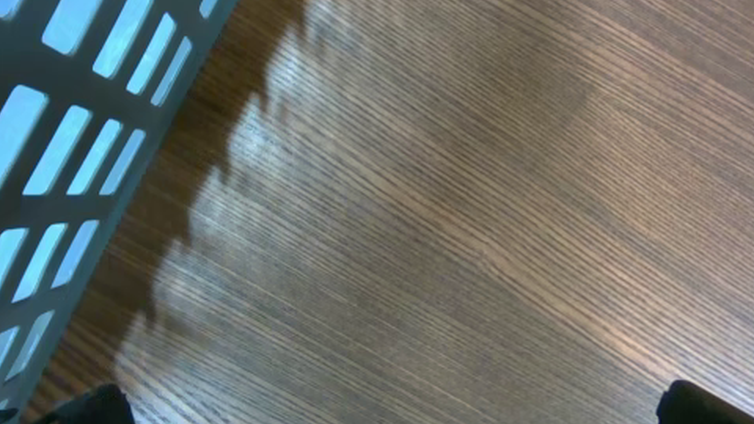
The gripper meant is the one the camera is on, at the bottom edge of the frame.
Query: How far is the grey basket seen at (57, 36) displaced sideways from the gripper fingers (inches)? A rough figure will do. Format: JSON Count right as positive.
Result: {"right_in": -3}
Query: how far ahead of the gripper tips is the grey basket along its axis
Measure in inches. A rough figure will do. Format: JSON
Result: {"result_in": 3}
